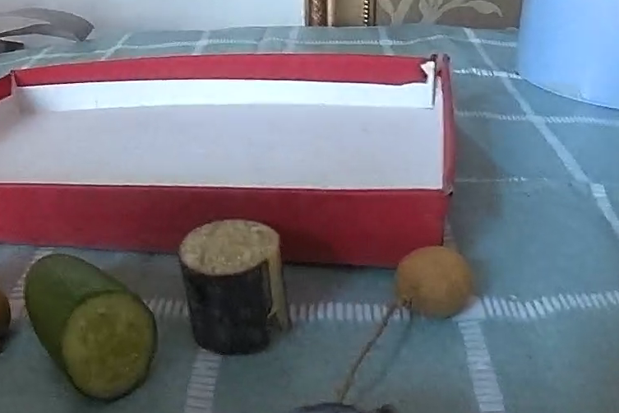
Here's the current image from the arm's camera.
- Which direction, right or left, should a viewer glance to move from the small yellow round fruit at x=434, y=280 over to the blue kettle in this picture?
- right
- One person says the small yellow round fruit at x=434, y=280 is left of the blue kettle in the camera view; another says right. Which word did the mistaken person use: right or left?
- right
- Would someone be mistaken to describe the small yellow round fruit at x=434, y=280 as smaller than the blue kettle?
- no
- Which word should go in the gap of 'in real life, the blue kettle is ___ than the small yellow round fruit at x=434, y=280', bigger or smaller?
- bigger
